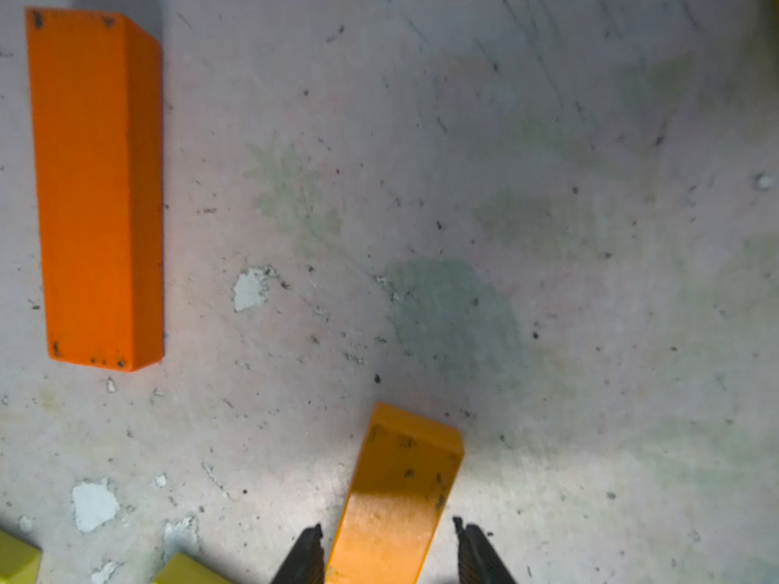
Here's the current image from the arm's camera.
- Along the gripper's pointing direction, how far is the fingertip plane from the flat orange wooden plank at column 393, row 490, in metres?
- 0.015 metres forward.
